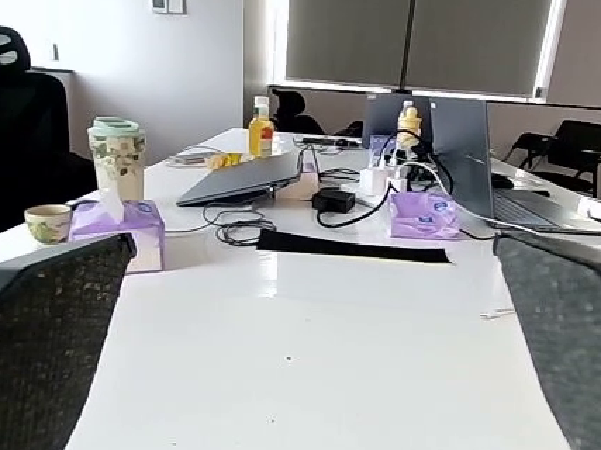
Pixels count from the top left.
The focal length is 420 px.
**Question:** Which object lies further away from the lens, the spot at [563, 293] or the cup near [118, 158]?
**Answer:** The cup near [118, 158]

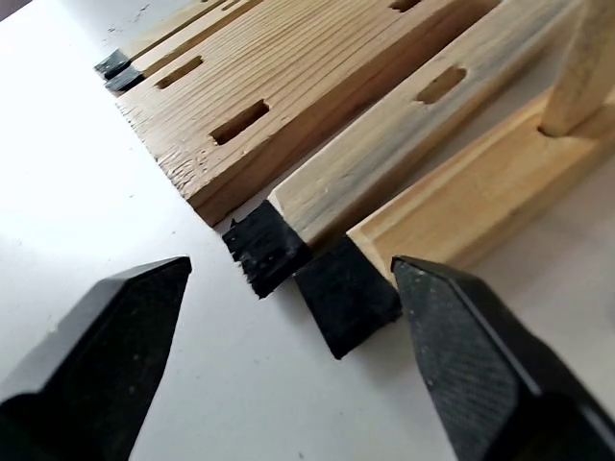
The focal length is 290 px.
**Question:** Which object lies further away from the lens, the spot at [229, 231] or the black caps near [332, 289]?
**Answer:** The spot at [229, 231]

